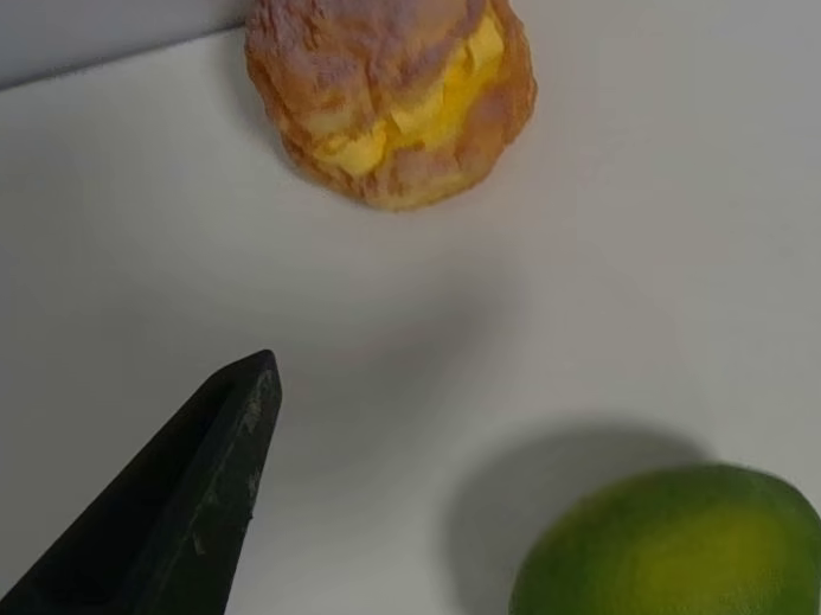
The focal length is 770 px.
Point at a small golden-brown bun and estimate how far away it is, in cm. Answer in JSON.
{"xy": [366, 29], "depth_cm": 18.8}
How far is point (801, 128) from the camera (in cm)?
24.4
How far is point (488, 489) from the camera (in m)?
0.241
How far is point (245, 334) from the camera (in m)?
0.245
